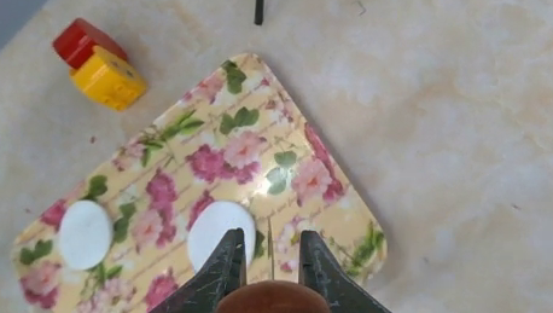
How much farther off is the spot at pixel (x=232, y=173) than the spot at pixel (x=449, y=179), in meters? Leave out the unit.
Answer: 0.061
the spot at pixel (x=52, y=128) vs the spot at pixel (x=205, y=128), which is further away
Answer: spot at pixel (x=52, y=128)
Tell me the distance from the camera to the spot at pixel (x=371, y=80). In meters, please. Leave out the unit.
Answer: 0.406
